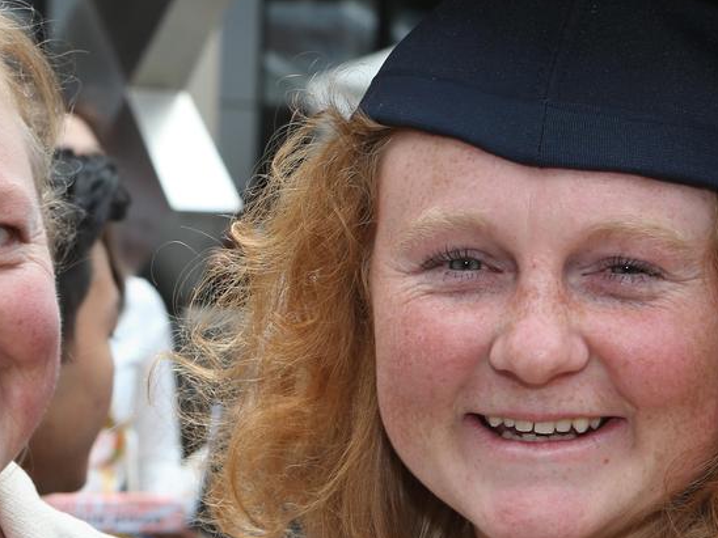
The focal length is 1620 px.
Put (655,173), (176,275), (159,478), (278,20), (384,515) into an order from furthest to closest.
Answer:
(278,20)
(176,275)
(159,478)
(384,515)
(655,173)

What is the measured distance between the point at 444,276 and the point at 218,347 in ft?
2.19

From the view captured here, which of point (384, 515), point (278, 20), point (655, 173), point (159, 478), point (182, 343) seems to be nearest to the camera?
point (655, 173)

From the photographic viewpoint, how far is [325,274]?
2.06m

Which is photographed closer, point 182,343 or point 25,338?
point 25,338

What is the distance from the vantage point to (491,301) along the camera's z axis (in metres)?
1.73

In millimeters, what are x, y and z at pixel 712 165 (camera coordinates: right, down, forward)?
(359, -105, 1700)

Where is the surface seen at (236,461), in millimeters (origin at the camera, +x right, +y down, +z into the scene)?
(-166, 261, 2188)

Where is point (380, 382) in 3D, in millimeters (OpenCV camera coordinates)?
(24, 129, 1842)

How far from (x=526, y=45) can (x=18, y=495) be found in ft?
2.96

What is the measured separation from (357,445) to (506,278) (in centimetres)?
43

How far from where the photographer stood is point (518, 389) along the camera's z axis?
1723mm

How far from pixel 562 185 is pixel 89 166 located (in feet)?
5.03

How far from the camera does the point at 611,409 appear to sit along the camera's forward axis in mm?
1713

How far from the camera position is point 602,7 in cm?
176

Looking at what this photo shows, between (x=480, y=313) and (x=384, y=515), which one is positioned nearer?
(x=480, y=313)

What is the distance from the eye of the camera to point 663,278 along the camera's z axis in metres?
1.71

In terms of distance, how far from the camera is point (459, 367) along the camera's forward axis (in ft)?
5.74

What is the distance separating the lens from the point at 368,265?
2.01 m

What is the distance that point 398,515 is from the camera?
2114 millimetres

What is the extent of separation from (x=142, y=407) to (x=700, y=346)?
2430mm

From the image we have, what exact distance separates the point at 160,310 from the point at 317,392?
251 cm

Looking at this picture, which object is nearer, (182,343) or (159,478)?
(182,343)
